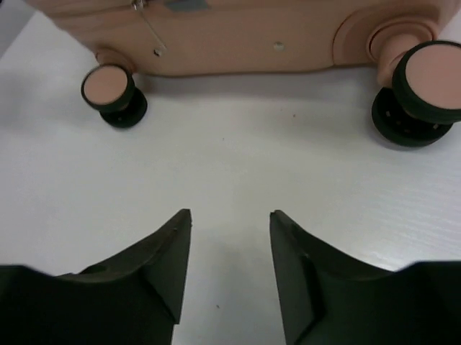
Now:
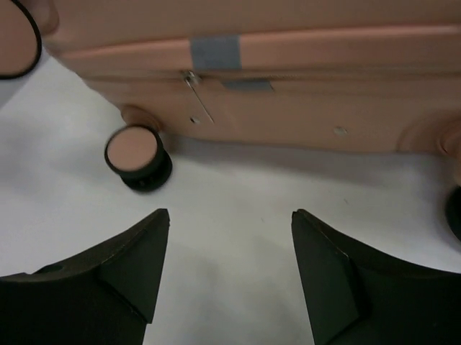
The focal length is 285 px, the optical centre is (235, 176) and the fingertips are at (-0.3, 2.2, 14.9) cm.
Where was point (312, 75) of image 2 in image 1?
out of view
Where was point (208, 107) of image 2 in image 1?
[163, 35]
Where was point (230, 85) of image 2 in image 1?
[171, 5]
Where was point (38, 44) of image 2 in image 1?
out of view
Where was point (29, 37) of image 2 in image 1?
out of view
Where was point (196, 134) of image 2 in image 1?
[162, 69]
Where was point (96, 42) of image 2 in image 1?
out of view
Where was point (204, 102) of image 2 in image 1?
[155, 29]
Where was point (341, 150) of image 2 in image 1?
[288, 70]
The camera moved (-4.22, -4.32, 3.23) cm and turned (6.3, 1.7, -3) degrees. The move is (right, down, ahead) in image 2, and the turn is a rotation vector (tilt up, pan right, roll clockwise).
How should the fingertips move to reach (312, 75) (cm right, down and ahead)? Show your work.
In image 1: out of view, so can't triangulate
Estimated depth ≈ 15.6 cm
Right of the camera = (x - centre x) × depth / focal length = (312 - 235) × 15.6 / 285 = 4.2 cm
Down from the camera = (y - centre y) × depth / focal length = (75 - 176) × 15.6 / 285 = -5.5 cm
From the fingertips = (right, down, depth) - fingertips = (4.2, -5.5, 15.6) - (-0.3, 2.2, 14.9) = (4.5, -7.7, 0.7) cm
Between the fingers? no
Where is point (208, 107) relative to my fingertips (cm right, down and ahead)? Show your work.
In image 1: (163, 35)
Lens distortion: small
Without the rotation = (163, 35) rotated by (-6.3, -1.7, 3) degrees = (164, 68)
Parallax in x = 164 - 208 = -44 px
Pixels from centre = 164 - 235 = -71 px
Depth = (focal length × move right - pixels from centre × move ahead) / parallax = (285 × (-4.22) - (-71) × 3.23) / (-44) = (-1202.7 - (-229.33)) / (-44) = -973.37 / (-44) = 22.1 cm
Right of the camera = (x - centre x) × depth / focal length = (208 - 235) × 22.1 / 285 = -2.1 cm
Down from the camera = (y - centre y) × depth / focal length = (107 - 176) × 22.1 / 285 = -5.4 cm
From the fingertips = (right, down, depth) - fingertips = (-2.1, -5.4, 22.1) - (-0.3, 2.2, 14.9) = (-1.8, -7.6, 7.2) cm
Between the fingers? no
